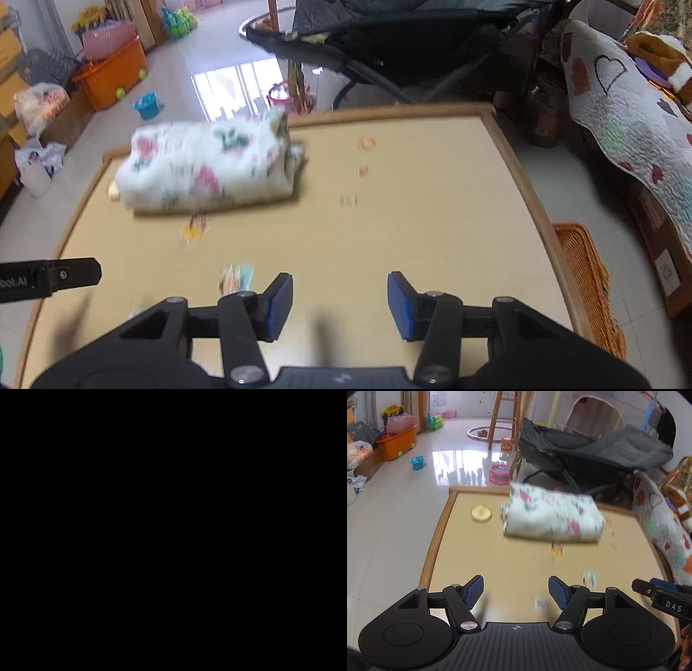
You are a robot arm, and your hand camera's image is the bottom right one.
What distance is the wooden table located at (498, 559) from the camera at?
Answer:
The depth is 23.4 cm.
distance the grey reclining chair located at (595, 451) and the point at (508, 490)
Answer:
Somewhere around 88.2 cm.
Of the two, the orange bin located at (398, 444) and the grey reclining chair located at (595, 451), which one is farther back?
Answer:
The orange bin is deeper.
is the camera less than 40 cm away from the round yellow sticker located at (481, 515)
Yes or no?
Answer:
Yes.
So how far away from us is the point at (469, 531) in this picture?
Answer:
That's 25.6 cm.
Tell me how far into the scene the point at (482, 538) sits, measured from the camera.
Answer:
Around 25.1 cm.
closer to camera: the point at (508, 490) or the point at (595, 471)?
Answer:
The point at (508, 490) is closer to the camera.
